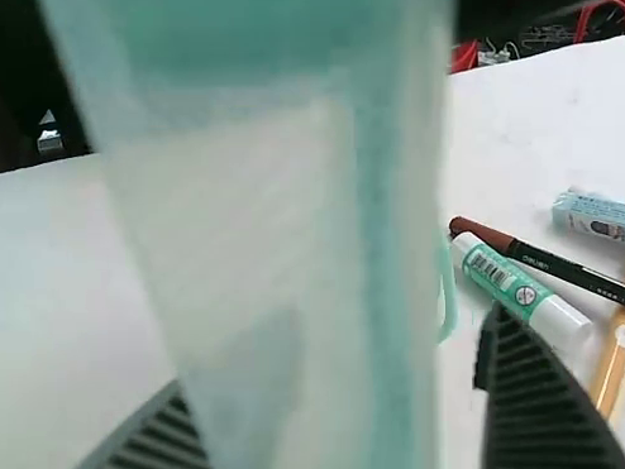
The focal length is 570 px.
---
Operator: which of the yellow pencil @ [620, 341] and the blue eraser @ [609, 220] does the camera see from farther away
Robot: the blue eraser
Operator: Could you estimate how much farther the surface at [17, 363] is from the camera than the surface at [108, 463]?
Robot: approx. 7.4 inches
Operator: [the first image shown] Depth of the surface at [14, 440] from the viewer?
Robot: approx. 9.6 inches
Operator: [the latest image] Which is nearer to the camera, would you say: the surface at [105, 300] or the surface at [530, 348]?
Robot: the surface at [530, 348]
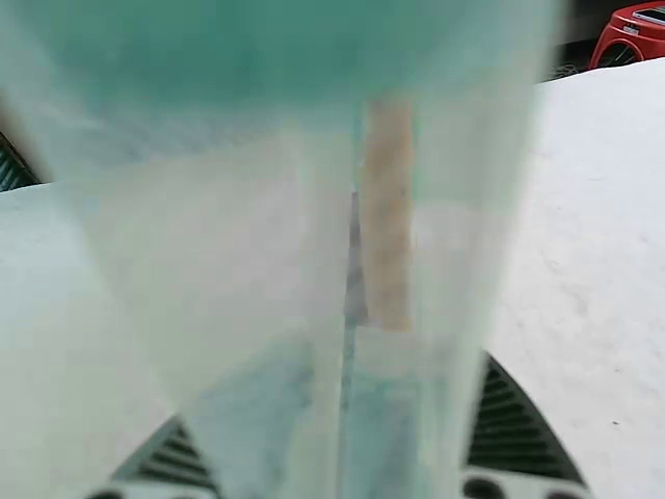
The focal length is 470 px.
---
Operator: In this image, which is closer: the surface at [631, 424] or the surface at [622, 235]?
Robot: the surface at [631, 424]
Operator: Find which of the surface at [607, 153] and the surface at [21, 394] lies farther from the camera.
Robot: the surface at [607, 153]
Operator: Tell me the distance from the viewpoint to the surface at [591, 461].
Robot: approx. 7.3 inches
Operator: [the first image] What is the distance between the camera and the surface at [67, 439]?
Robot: approx. 9.5 inches
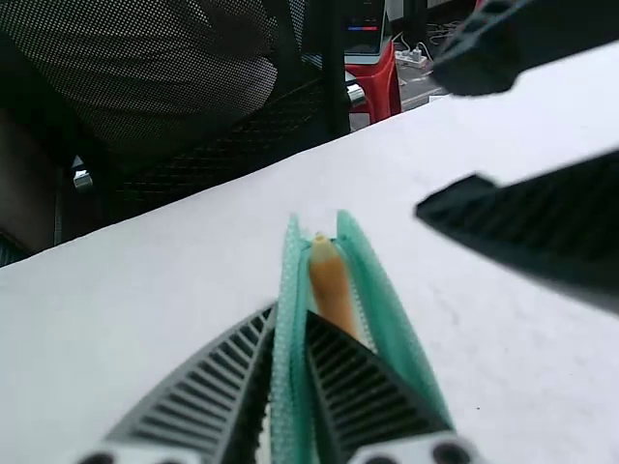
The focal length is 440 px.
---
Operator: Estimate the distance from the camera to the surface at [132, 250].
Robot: approx. 15.7 inches
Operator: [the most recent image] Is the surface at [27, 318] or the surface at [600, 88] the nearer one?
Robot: the surface at [27, 318]
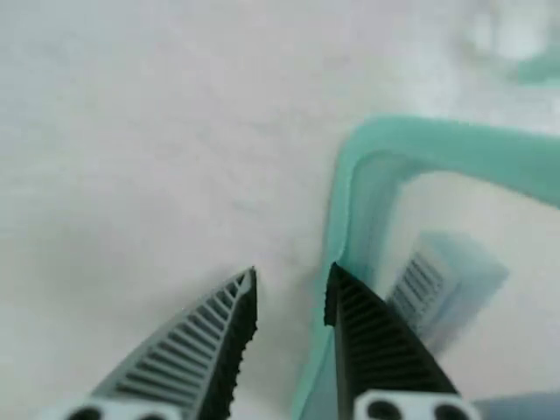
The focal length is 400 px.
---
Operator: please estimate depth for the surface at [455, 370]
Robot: approx. 6.6 inches
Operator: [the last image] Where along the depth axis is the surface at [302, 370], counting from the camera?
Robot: approx. 6.4 inches
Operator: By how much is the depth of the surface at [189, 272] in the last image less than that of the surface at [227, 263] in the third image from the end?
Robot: 2.1 inches
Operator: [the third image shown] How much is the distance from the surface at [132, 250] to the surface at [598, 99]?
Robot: approx. 19.3 inches
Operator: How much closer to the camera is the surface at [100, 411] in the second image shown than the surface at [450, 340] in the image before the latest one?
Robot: 3.5 inches
